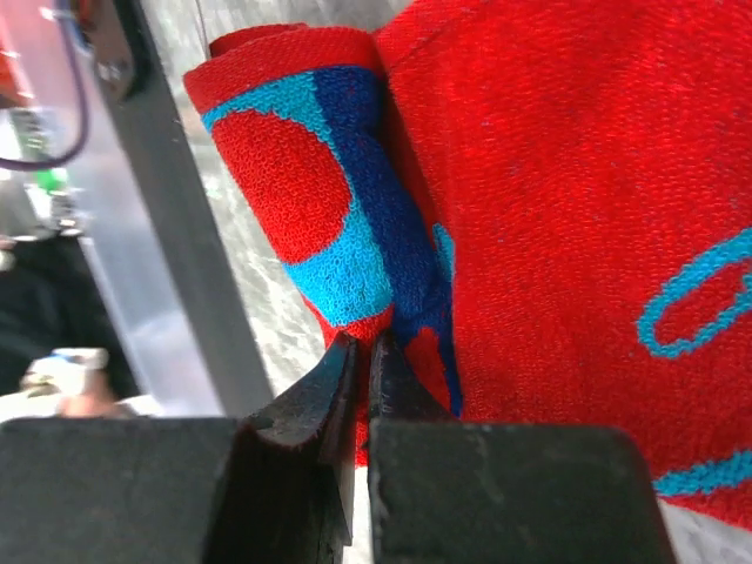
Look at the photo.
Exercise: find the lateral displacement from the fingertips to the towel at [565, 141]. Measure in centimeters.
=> right: 4.3 centimeters
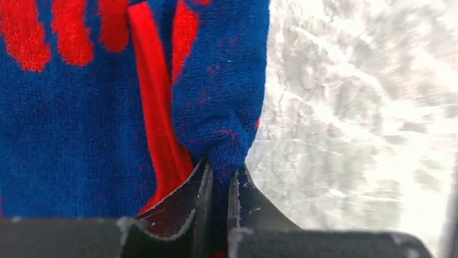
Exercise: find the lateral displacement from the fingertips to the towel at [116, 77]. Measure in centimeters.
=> left: 4.3 centimeters
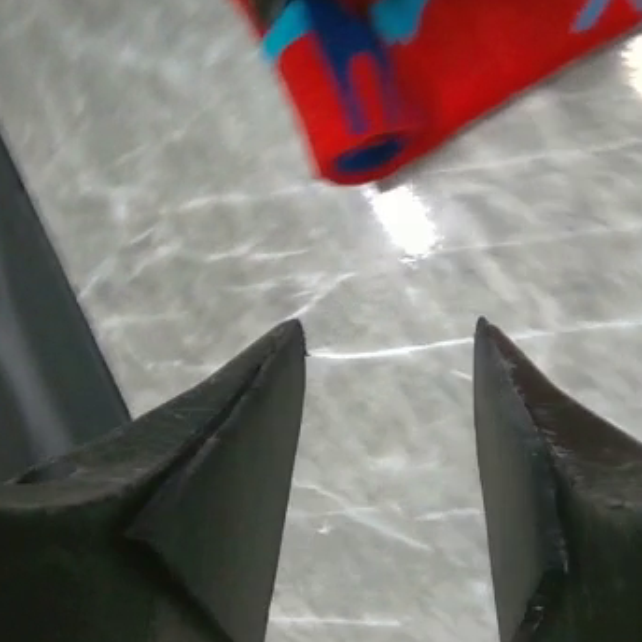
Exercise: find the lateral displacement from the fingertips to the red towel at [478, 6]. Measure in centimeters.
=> right: 3.2 centimeters
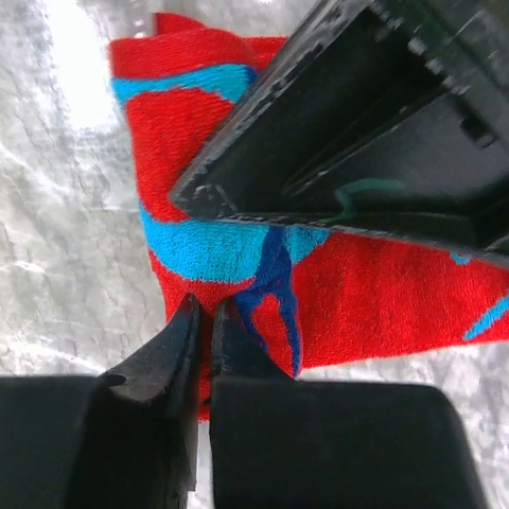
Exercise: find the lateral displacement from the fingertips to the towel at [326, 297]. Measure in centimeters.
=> right: 4.5 centimeters
